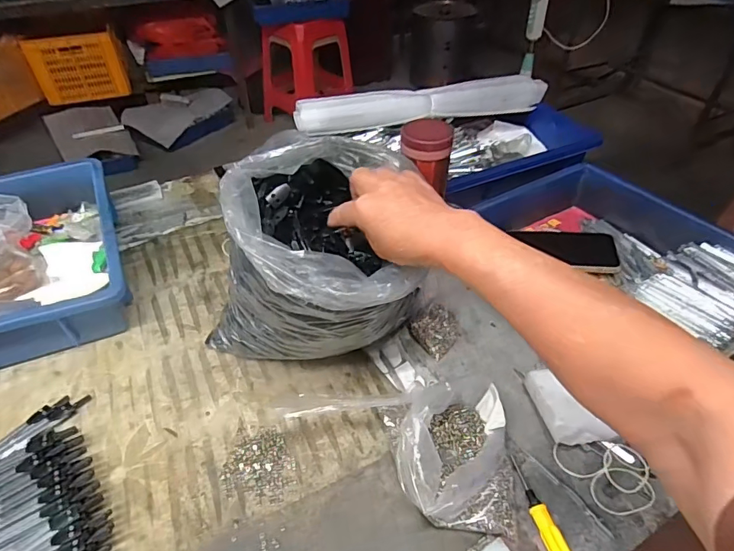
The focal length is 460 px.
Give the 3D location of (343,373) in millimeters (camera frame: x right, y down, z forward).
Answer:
(-27, 110, 504)

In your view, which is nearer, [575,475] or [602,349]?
[602,349]

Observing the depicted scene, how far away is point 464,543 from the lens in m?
0.373

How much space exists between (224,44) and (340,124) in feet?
5.280

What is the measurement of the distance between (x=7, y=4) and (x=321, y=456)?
1.928 metres

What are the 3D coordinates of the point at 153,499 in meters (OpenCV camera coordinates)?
(-0.193, 0.203, 0.400)

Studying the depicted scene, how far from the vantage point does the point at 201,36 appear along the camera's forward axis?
201.3 centimetres

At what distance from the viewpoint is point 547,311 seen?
289 mm

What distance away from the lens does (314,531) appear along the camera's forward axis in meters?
0.382

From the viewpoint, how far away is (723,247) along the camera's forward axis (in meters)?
0.561

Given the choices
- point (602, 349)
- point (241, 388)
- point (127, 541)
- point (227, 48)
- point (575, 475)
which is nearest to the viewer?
point (602, 349)

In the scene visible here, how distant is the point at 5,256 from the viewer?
1.853 ft

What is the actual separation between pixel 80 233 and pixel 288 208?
14.32 inches

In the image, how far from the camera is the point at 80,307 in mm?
478

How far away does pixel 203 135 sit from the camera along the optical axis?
2.069 m

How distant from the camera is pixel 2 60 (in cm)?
165.1

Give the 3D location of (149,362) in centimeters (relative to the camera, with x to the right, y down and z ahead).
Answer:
(-24.7, 10.0, 51.2)

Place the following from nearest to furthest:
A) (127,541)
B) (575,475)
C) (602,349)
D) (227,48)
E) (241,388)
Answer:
(602,349) → (127,541) → (575,475) → (241,388) → (227,48)

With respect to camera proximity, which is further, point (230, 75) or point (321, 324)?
point (230, 75)

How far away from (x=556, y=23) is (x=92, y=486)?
2308 mm

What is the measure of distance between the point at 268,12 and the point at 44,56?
84.0cm

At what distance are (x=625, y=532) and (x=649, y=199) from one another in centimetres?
43.1

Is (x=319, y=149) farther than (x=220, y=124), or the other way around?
(x=220, y=124)
